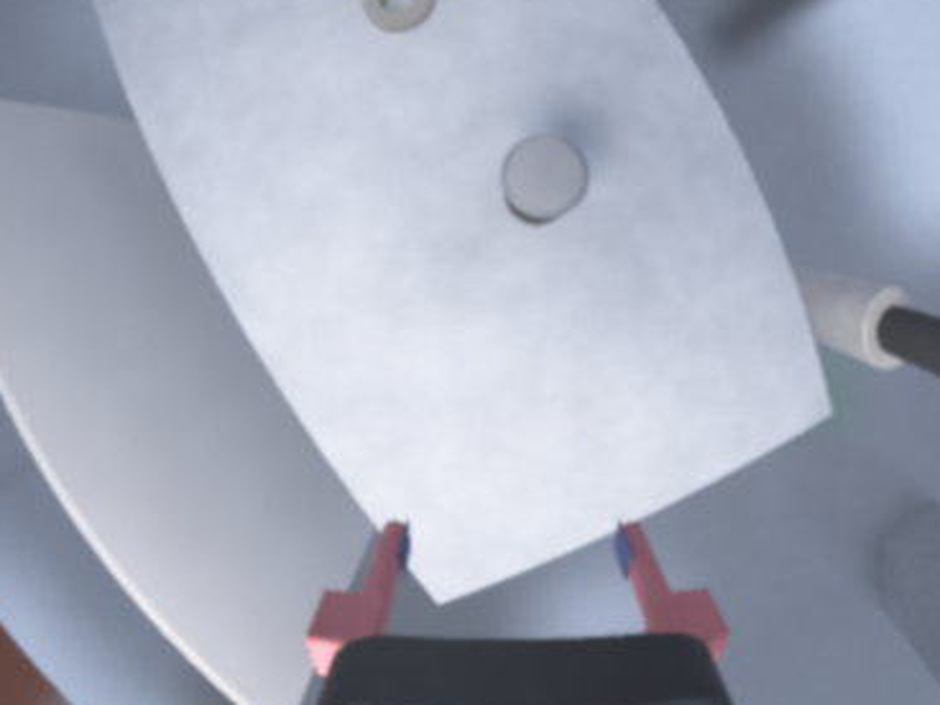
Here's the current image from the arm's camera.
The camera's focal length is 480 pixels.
How deep is the can at (542, 177) relative to the fingertips, in the gripper's pointing direction? Use inches.
Answer: 5.0 inches
Could you tell me the side and height adjustment to line the gripper up with the can at (542, 177)? Use inches.
Answer: right 0.8 inches; up 6.0 inches
How much should the hand move up or down, in its own frame, to line up with the surface at (652, 157)? Use inches.
Answer: up 7.5 inches
